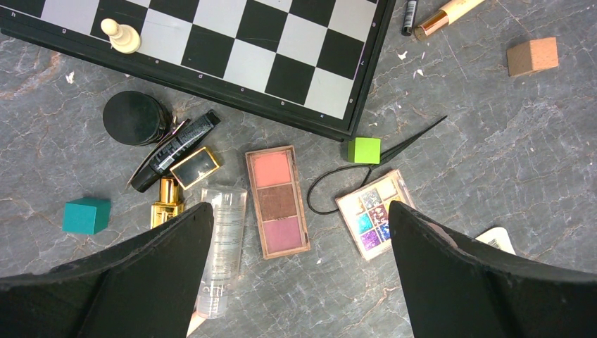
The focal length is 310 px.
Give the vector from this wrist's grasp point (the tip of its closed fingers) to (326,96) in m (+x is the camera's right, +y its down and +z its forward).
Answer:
(0.022, -0.082, 0.115)

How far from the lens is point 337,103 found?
0.266 m

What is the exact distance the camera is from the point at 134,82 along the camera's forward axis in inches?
10.92

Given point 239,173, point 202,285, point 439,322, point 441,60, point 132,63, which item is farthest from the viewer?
point 441,60

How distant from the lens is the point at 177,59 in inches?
9.68

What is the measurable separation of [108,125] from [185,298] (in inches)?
7.76

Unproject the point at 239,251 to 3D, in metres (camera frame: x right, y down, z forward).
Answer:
(-0.057, 0.072, 0.272)

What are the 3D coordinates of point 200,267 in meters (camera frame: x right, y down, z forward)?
(-0.043, 0.041, 0.129)

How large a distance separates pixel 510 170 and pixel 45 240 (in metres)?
0.475

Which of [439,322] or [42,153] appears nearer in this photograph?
[439,322]

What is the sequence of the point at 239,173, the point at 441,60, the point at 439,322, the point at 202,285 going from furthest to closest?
the point at 441,60
the point at 239,173
the point at 202,285
the point at 439,322

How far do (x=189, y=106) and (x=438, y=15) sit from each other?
10.18 inches

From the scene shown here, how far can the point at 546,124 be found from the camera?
34.0cm

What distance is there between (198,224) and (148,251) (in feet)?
0.134

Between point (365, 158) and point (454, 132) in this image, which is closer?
point (365, 158)

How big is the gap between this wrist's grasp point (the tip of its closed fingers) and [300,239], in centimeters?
16.0

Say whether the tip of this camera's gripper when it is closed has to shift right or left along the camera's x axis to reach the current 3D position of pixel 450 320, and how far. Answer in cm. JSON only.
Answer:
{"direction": "right", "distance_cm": 4.4}

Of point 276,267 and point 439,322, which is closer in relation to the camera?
point 439,322

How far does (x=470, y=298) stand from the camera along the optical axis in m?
0.076

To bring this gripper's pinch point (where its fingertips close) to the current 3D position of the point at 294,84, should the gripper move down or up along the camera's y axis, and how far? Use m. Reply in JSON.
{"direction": "up", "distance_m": 0.091}

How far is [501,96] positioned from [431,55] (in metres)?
0.093

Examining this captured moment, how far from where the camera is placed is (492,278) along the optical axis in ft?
0.220

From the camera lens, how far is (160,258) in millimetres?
93

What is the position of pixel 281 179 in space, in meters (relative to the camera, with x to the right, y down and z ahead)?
(-0.021, 0.009, 0.296)

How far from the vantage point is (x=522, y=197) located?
1.118 ft

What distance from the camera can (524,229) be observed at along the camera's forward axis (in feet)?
1.126

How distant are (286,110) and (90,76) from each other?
18.1cm
